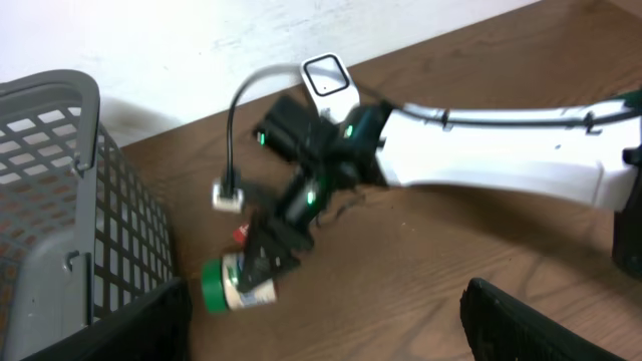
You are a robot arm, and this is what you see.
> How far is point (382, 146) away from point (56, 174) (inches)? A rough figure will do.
Between point (382, 146) and point (56, 174), the distance is 18 in.
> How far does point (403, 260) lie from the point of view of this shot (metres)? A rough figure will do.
From the viewpoint of this photo, point (403, 260) is 0.50 m away.
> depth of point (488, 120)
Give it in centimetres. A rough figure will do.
Point (488, 120) is at a depth of 27 cm.
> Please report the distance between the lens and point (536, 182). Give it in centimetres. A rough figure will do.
The depth of point (536, 182) is 26 cm.
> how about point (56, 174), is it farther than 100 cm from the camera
No.
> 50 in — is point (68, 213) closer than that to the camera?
Yes.
